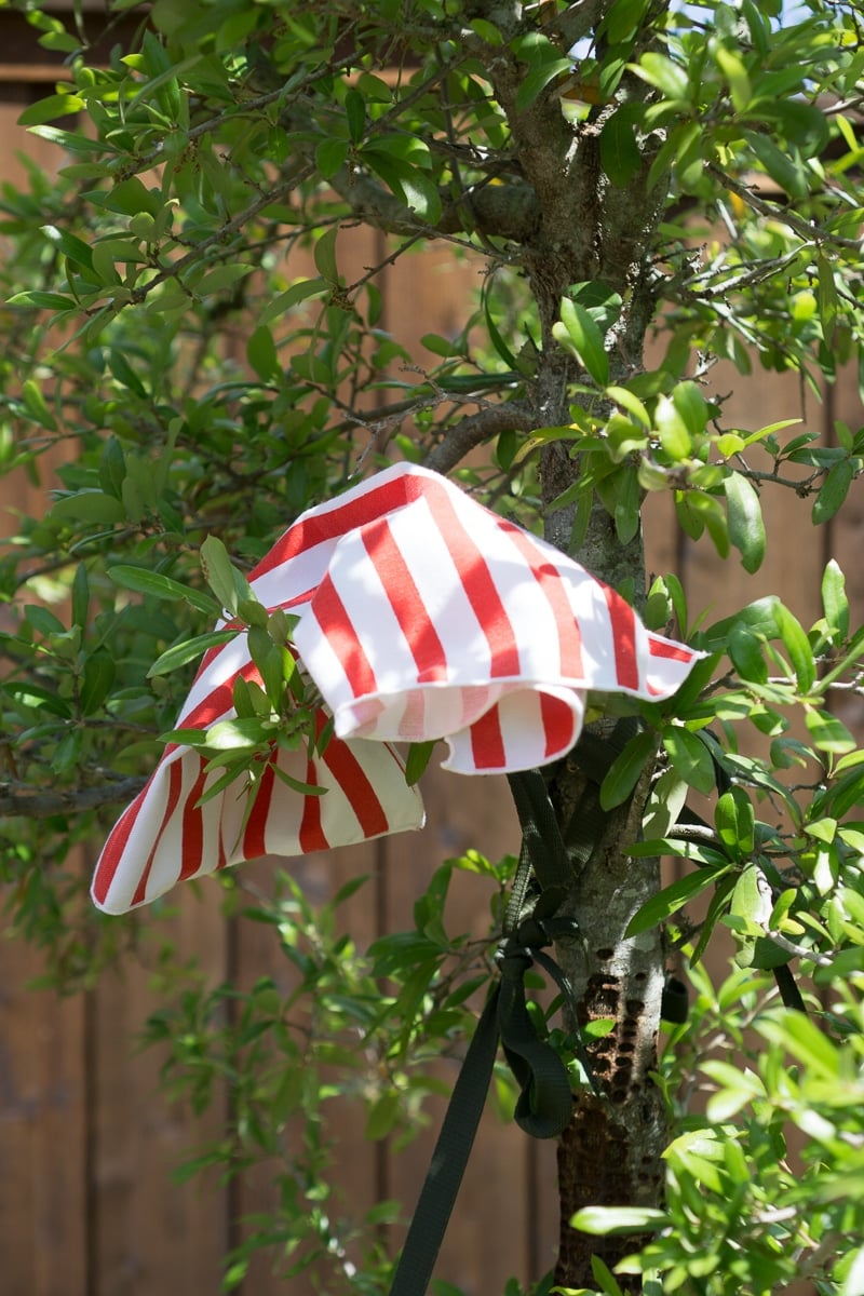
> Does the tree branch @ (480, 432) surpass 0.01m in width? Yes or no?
Yes
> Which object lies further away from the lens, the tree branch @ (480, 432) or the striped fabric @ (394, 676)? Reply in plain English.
That would be the tree branch.
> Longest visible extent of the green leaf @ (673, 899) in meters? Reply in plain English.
I'd guess 0.075m.
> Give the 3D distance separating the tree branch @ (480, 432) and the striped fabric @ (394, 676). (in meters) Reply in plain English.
Roughly 0.392m.
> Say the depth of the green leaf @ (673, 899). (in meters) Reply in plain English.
Looks like 1.141m.
